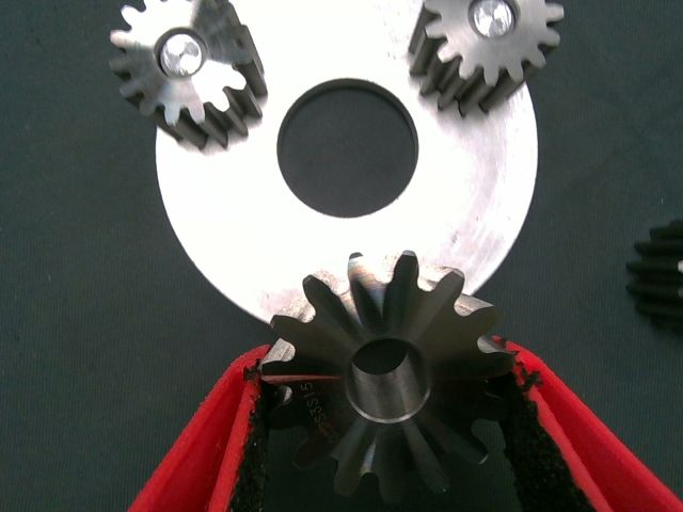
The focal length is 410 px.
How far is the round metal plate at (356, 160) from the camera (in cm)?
14.9
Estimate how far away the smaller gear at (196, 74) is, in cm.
12.2
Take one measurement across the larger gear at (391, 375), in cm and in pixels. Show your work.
Physical size ~ 4.3 cm
Endpoints: (267, 356), (488, 391)
Size in pixels = sqrt((488 - 267)**2 + (391 - 356)**2) = 224 px
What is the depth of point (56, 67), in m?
0.155
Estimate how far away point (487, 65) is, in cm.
12.3
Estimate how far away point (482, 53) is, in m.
0.123
